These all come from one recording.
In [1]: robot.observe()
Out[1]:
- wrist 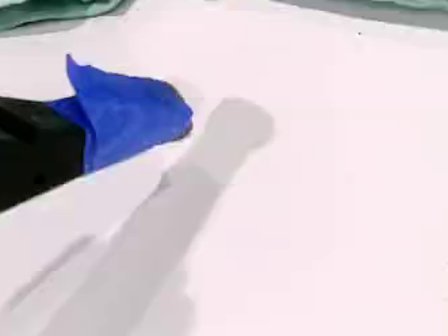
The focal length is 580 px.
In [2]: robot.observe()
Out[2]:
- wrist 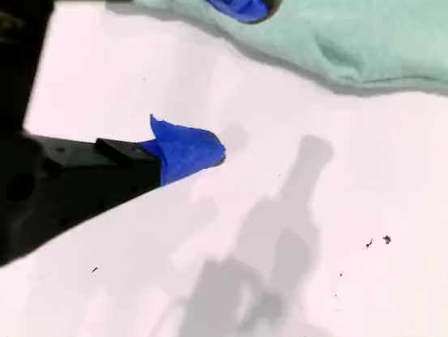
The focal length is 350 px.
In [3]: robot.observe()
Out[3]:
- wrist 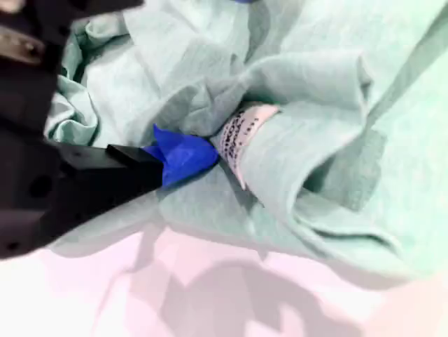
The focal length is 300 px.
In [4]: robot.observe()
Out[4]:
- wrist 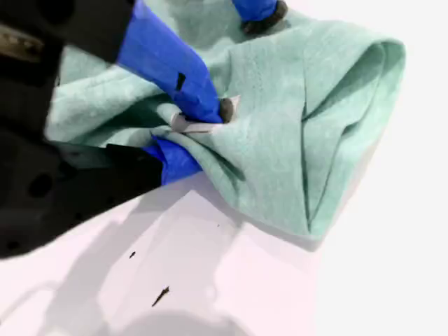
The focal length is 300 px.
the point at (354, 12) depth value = 15.7 cm
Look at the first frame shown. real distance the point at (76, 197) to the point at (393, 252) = 9.1 cm
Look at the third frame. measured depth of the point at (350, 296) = 10.0 cm
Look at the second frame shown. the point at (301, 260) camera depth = 16.8 cm
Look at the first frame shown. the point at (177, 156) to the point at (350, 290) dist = 6.5 cm
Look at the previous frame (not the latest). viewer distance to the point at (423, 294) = 9.0 cm
